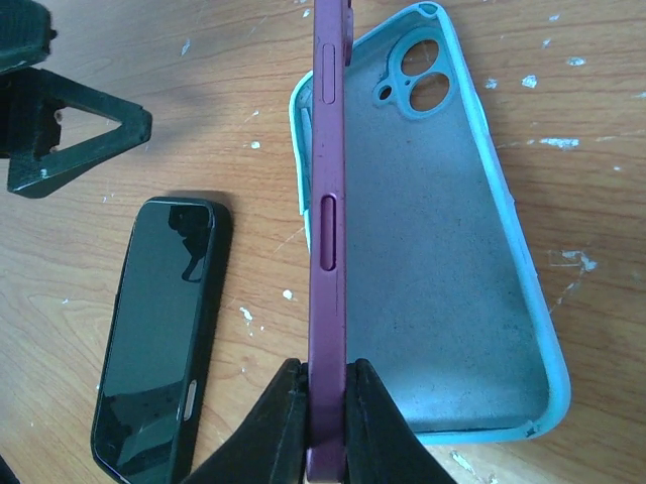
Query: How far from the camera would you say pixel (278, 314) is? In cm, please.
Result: 17.6 cm
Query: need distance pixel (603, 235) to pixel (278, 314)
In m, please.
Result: 0.124 m
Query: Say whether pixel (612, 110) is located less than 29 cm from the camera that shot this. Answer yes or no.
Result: yes
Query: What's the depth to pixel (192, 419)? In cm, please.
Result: 18.9 cm
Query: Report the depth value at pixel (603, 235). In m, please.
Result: 0.113 m
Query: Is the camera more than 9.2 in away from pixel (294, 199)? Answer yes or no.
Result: no
